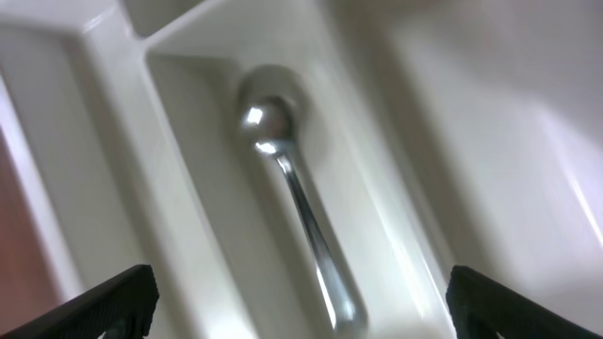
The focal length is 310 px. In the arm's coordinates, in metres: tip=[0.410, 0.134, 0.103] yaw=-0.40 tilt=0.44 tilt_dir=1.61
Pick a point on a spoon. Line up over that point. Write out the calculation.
Spoon: pixel (267, 118)
Going straight down, the gripper lands at: (332, 217)
Error right in the picture ~ -0.041 m
Error up in the picture ~ 0.064 m
Picture right, in the arm's axes = (cos(yaw), sin(yaw)) = (cos(-0.40), sin(-0.40)) = (0.921, -0.389)
Picture up, in the arm's axes = (-sin(yaw), cos(yaw)) = (0.389, 0.921)
Move = error right * picture right + error up * picture up = -0.041 * (0.921, -0.389) + 0.064 * (0.389, 0.921) = (-0.013, 0.075) m
Target = tip + move = (0.410, 0.134) + (-0.013, 0.075) = (0.397, 0.209) m
Distance to move = sqrt((-0.013)**2 + 0.075**2) = 0.076 m
Lined up already (within 0.02 m)? 0.076 >= 0.02, so no
